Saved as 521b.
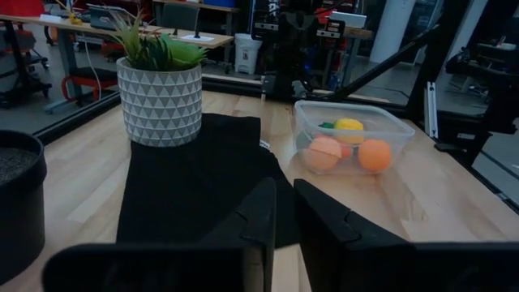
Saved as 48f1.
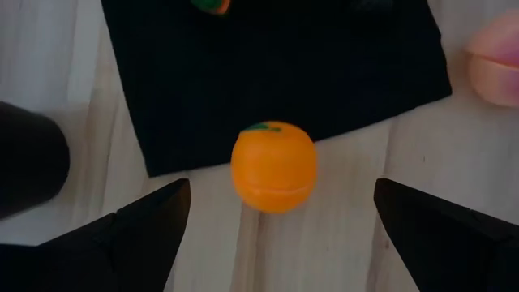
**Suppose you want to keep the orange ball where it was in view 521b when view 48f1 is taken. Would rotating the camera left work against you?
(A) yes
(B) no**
(B)

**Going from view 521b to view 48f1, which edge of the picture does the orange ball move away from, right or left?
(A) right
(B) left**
(A)

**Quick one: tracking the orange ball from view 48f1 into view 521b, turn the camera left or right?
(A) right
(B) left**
(A)

